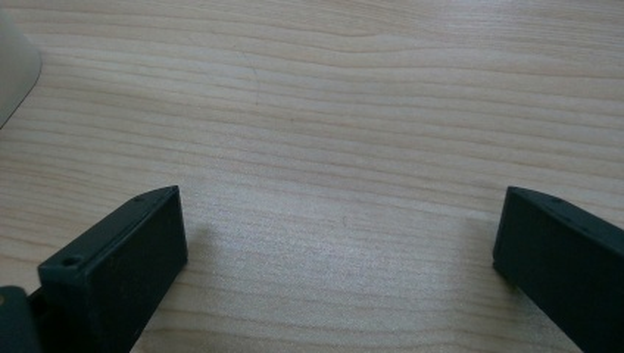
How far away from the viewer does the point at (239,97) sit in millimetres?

148

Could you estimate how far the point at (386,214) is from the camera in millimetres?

124

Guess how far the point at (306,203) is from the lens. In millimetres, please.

126

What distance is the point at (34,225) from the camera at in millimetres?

122

